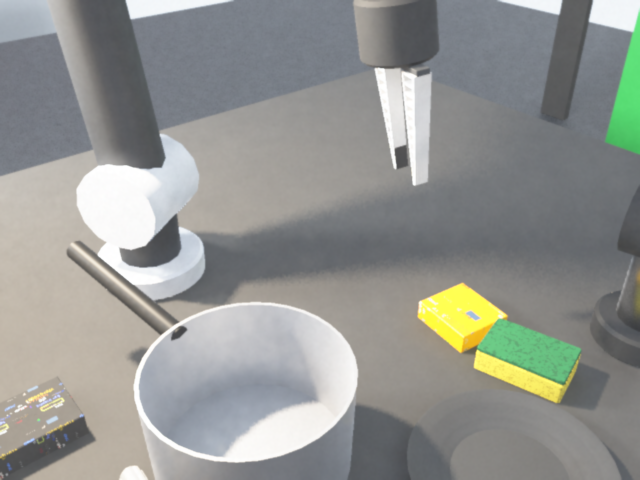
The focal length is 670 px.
depth reading for the pot at [239, 388] (cm) ... 73.9
farther object (the box at [459, 316] | point [591, 449]) ... box at [459, 316]
distance from camera to point [449, 193] (cm) ... 112.1
depth at the sponge at [527, 359] (cm) ... 73.6
point [621, 260] depth estimate (cm) ... 95.6
